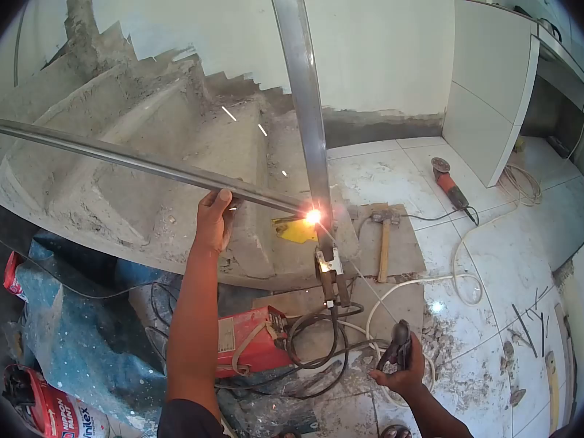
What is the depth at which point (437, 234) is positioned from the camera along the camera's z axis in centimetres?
73.7

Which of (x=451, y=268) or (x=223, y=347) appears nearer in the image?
(x=223, y=347)

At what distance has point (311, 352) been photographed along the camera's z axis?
0.580 meters

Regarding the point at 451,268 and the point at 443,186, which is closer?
the point at 451,268

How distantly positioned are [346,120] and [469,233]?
78.6 cm

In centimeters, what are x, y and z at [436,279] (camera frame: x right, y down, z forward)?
(49.5, 20.7, 63.7)

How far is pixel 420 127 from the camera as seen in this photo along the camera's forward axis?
1073mm

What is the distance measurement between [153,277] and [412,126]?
154.2 cm

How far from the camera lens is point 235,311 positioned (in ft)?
2.288

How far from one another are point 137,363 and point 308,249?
0.663 metres

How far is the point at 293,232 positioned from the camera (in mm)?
470

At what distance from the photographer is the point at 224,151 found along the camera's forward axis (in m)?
0.643

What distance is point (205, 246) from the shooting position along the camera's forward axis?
37.2 cm

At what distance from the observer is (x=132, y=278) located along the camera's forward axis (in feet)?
2.661

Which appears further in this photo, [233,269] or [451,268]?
[451,268]

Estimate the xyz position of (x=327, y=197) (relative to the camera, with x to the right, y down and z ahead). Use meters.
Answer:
(0.061, -0.038, 0.388)

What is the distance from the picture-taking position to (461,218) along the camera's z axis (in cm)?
74.4

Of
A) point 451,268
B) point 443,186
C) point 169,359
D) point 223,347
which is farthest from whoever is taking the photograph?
point 443,186

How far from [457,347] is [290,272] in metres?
0.606

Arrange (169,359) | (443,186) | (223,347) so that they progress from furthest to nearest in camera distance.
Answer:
(443,186) > (223,347) > (169,359)

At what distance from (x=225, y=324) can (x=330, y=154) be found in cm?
93.3

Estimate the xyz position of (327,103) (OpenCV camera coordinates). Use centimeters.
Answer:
(17.0, -55.2, 95.9)

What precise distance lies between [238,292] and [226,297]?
0.051m
